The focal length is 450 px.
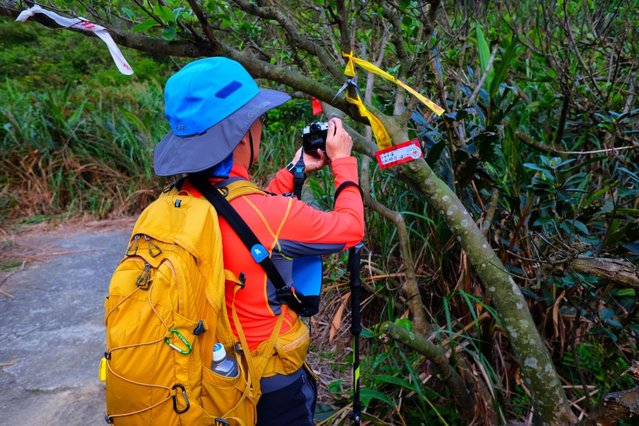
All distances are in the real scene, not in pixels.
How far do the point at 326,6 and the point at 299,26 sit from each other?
0.93 meters

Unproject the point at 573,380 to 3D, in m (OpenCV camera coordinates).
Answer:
(1.41, 0.93, 2.49)

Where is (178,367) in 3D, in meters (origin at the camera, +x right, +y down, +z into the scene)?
(-0.41, 0.45, 1.31)

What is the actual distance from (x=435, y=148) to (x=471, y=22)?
2089 mm

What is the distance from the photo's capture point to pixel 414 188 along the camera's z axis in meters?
2.16

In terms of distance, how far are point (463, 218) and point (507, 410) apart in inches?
50.8

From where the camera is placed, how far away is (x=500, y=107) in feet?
9.60

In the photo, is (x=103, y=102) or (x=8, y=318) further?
(x=103, y=102)

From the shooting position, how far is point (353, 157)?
66.2 inches

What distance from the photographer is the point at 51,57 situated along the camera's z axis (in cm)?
1182

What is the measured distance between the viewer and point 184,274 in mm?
1301

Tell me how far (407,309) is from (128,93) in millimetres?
6372

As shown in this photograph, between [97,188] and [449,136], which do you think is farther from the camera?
[97,188]

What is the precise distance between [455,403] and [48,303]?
3.25 meters

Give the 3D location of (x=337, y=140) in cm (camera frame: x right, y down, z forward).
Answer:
(7, -28, 171)

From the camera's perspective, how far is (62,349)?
121 inches

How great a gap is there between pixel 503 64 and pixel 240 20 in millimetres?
1625

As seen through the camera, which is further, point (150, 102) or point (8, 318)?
point (150, 102)

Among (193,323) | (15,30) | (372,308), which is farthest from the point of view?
(15,30)

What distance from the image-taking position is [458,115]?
214 cm

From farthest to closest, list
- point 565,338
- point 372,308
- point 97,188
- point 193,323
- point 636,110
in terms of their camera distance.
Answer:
1. point 97,188
2. point 372,308
3. point 565,338
4. point 636,110
5. point 193,323

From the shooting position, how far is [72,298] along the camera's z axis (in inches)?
149

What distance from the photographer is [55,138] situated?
619 centimetres
